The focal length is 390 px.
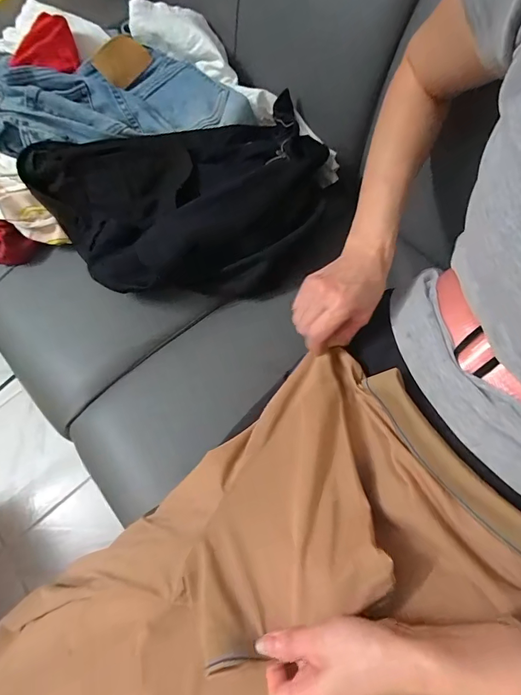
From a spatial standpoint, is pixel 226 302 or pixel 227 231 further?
pixel 226 302

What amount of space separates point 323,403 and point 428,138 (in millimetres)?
293

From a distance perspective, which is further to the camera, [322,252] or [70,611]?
[322,252]

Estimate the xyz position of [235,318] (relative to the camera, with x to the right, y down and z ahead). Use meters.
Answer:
(-0.039, -0.045, 0.598)

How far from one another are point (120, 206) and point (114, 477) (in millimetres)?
402

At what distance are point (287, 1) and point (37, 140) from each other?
45.2cm

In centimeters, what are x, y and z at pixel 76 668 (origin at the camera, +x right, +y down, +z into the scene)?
(-17.9, 31.2, 37.7)

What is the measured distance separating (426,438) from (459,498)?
52 mm

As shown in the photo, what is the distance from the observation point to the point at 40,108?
55.1 cm

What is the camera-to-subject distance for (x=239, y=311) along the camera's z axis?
59.4 centimetres

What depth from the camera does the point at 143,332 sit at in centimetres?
57.6

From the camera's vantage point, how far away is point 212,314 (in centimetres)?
58.6

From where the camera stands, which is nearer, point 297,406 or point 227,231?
point 297,406

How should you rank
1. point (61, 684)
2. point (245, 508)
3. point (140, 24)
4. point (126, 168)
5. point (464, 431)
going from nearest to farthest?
point (464, 431)
point (245, 508)
point (61, 684)
point (126, 168)
point (140, 24)

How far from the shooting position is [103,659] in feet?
1.112

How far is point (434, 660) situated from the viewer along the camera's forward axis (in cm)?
24.8

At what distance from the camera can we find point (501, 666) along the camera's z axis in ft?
0.796

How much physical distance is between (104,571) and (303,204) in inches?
19.67

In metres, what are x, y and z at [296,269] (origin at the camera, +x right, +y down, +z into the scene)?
(0.054, -0.116, 0.579)

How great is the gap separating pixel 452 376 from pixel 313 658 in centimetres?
24.2

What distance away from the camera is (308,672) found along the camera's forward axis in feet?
0.912

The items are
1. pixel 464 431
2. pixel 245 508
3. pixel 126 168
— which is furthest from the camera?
pixel 126 168

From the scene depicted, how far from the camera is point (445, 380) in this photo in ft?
1.106
